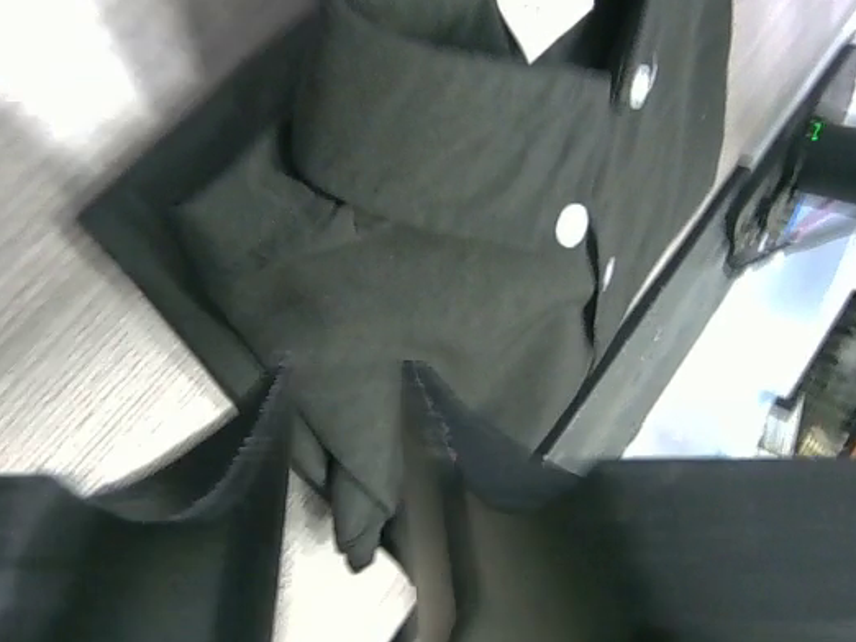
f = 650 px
How far laterally do the gripper fingers have to travel to be aligned with the black cloth @ column 376, row 235? Report lengths in mm. No need to be exact. Tell me briefly. -> Estimate: 7 mm right.
What is the lateral distance, with direction, from the gripper tips to the white button @ column 573, row 220? Report lengths in mm. No need to be exact. Tell me briefly. -> Close to 70 mm right.
how far is the black cloth @ column 376, row 235 in front of gripper along the direction its pointing
Report lengths in mm. No need to be exact. Tell me briefly. -> Estimated 41 mm.
